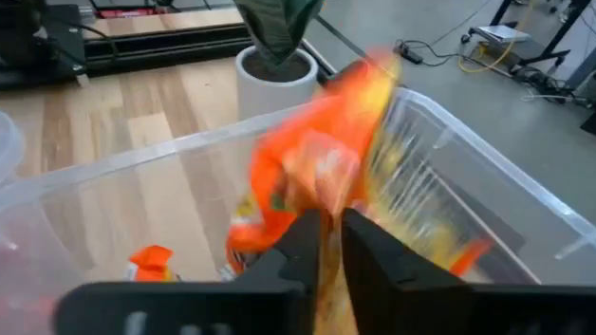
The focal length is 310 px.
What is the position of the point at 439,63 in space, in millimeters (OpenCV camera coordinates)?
(1243, -914, 2681)

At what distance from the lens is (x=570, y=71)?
2755 millimetres

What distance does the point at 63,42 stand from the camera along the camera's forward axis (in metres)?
0.41

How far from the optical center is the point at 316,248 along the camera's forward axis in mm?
74

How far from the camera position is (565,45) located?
2.92m

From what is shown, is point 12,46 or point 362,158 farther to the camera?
point 12,46

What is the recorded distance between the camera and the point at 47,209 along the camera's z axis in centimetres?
14.1

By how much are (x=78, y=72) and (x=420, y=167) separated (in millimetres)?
425

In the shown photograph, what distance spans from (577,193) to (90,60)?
7.704ft

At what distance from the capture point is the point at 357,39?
2.82 metres

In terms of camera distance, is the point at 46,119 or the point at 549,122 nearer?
the point at 46,119

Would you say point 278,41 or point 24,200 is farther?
point 278,41

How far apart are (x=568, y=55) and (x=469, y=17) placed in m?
1.06

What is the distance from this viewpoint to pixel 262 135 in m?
0.19

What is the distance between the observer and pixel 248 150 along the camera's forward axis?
19.3 centimetres

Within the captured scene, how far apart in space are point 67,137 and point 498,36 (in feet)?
11.45

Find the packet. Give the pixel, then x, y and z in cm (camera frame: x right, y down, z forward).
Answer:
(320, 162), at (0.8, -0.2, 11.2)

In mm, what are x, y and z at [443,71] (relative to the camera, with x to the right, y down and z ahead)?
(1230, -809, 2583)
